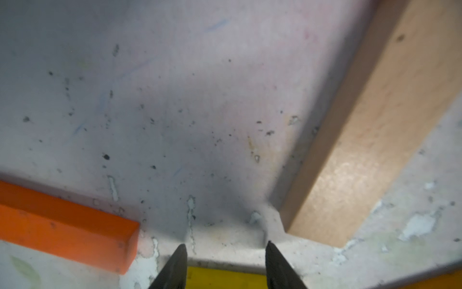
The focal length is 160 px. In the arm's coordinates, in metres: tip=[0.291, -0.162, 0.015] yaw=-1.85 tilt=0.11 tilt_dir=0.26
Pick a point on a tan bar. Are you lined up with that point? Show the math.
Tan bar: at (375, 125)
Where the gripper would land: (226, 242)
Offset right in the picture ≈ 0.053 m
Offset up in the picture ≈ 0.070 m
Picture right, in the arm's axes = (cos(yaw), sin(yaw)) = (cos(-1.85), sin(-1.85)) = (-0.276, -0.961)
Picture up, in the arm's axes = (-sin(yaw), cos(yaw)) = (0.961, -0.276)
Move = offset right · picture right + offset up · picture up = 0.053 · (-0.276, -0.961) + 0.070 · (0.961, -0.276) = (0.053, -0.070) m
New position = tip + move = (0.291, -0.162) + (0.053, -0.070) = (0.344, -0.232) m
Distance to move = √(0.053² + (-0.070)²) = 0.088 m
Lined up (within 0.02 m)? 0.088 ≥ 0.02, so no
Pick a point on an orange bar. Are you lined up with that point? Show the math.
Orange bar: at (62, 225)
Where the gripper would land: (226, 242)
Offset right in the picture ≈ -0.086 m
Offset up in the picture ≈ 0.019 m
Picture right, in the arm's axes = (cos(yaw), sin(yaw)) = (cos(-1.85), sin(-1.85)) = (-0.276, -0.961)
Picture up, in the arm's axes = (-sin(yaw), cos(yaw)) = (0.961, -0.276)
Move = offset right · picture right + offset up · picture up = -0.086 · (-0.276, -0.961) + 0.019 · (0.961, -0.276) = (0.042, 0.077) m
New position = tip + move = (0.291, -0.162) + (0.042, 0.077) = (0.333, -0.085) m
Distance to move = √(0.042² + 0.077²) = 0.088 m
Lined up (within 0.02 m)? 0.088 ≥ 0.02, so no
